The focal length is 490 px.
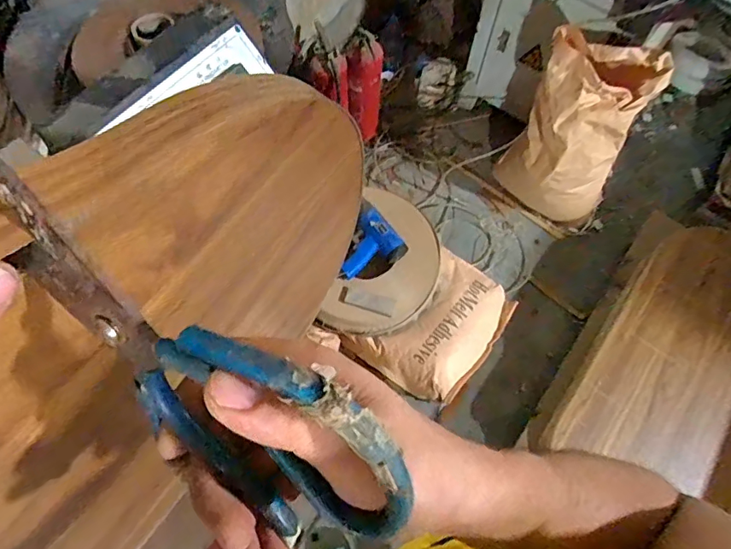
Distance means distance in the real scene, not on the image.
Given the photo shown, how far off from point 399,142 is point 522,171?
19.18 inches

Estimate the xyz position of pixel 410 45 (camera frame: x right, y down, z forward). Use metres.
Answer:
(0.184, -0.936, 1.993)

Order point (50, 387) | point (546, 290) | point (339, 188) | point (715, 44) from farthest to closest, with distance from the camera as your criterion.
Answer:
point (715, 44)
point (546, 290)
point (339, 188)
point (50, 387)

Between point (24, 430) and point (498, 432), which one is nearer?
point (24, 430)

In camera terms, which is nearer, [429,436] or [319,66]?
[429,436]

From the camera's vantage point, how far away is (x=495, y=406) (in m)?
1.544

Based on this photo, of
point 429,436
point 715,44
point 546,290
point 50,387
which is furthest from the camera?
point 715,44

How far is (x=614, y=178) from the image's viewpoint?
1.900 metres

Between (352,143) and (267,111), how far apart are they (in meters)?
0.153

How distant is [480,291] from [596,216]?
2.172 feet

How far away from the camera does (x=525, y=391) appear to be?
153.6cm

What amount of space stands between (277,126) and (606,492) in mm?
315

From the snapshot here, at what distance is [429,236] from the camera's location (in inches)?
55.26

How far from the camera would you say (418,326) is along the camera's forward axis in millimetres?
1397

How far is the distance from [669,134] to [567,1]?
105.9 cm

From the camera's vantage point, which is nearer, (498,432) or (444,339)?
(444,339)

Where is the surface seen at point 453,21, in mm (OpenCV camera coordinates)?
(371, -1059, 2041)

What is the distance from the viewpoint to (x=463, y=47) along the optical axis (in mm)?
2063

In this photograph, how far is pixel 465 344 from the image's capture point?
1.403 meters

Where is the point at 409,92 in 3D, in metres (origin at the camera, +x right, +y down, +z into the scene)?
(0.187, -0.772, 2.069)

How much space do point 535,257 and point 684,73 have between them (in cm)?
113.6

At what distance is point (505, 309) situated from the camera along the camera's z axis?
147.9cm

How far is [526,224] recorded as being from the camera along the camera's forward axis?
184.1cm
